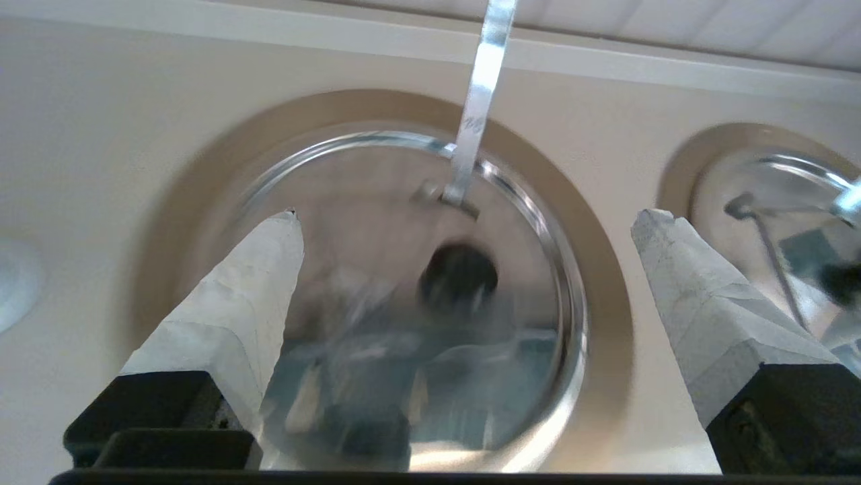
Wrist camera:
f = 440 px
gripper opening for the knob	5 centimetres
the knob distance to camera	29 centimetres
